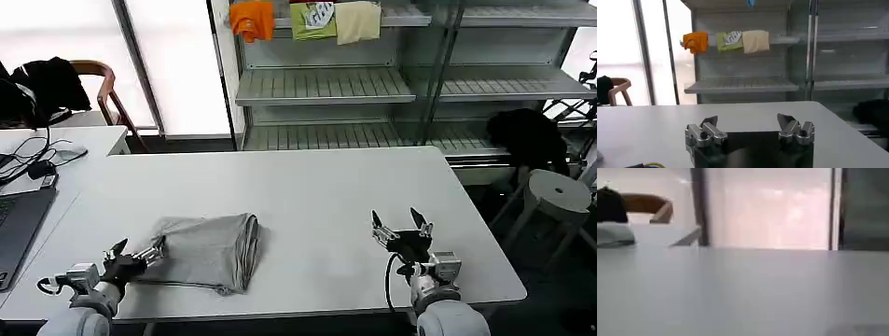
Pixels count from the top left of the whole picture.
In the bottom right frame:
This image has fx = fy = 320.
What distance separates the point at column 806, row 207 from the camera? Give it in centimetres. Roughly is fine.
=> Depth: 166 centimetres.
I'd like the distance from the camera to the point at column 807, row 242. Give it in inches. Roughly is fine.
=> 68 inches, roughly.
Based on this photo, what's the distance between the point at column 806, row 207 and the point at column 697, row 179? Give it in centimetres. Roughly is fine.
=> 58 centimetres
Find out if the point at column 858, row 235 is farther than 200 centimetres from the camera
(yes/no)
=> no
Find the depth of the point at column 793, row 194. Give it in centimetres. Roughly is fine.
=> Roughly 166 centimetres.
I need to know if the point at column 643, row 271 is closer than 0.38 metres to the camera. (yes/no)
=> no
